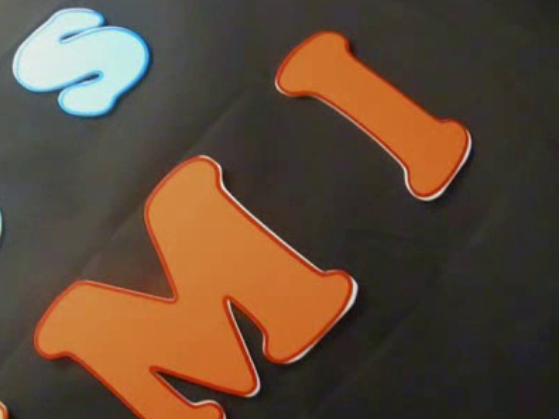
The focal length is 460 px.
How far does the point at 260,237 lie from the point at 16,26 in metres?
0.663

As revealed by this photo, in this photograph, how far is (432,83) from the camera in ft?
2.192

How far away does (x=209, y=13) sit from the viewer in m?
0.704

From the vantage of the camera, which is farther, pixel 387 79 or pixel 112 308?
pixel 387 79

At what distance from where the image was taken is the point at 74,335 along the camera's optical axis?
21.13 inches

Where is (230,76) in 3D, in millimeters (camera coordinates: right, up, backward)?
(-55, 226, -660)

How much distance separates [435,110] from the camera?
653mm

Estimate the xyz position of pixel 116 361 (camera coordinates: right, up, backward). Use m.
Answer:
(-0.207, -0.226, -0.529)

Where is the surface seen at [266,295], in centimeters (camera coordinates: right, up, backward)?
(-1.6, -12.1, -56.5)

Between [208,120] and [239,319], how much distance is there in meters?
0.314

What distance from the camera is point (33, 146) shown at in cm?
63.2

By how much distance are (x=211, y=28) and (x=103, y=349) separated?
23.12 inches

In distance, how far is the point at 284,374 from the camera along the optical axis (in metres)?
0.540

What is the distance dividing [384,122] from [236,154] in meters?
0.226

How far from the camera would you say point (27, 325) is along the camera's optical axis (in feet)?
1.768

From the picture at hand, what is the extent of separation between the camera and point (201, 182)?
0.606 metres

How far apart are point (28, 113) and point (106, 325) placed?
0.420 m

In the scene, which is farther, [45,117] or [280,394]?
[45,117]

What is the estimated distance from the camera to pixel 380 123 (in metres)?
0.643

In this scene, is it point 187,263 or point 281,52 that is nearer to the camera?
point 187,263

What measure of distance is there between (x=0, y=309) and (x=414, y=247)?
0.596 meters
